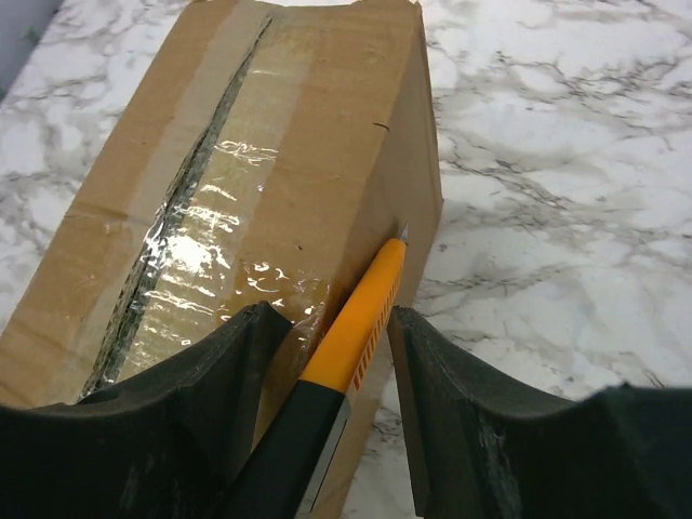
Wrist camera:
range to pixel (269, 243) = 15.8 cm
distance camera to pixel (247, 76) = 18.7 cm
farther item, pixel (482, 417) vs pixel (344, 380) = pixel (344, 380)
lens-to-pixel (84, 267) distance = 17.7 cm
